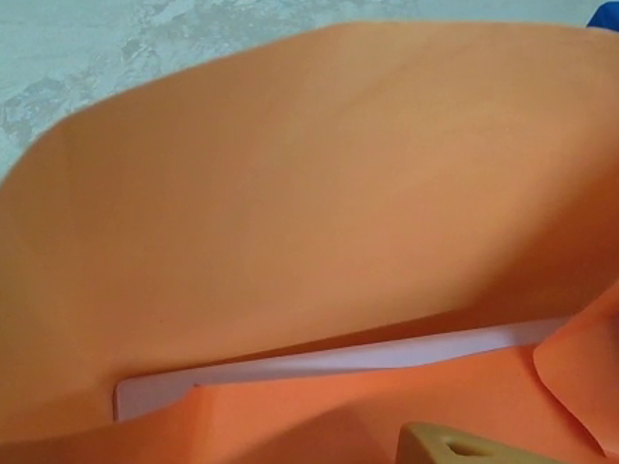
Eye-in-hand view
Of the spot at pixel (470, 160) and the spot at pixel (279, 27), the one sitting further away is the spot at pixel (279, 27).
The estimated depth of the spot at pixel (441, 381) from the camera is 11.5 cm.
Measured from the camera, the spot at pixel (510, 222) is 12.0 cm away.
Going straight from the spot at pixel (441, 381) to the spot at pixel (470, 160) covers 4.5 cm.
Between the spot at pixel (470, 369) and the spot at pixel (63, 102), the distance is 31.9 cm.
The camera's distance to the spot at pixel (470, 369) comes out to 11.7 cm.
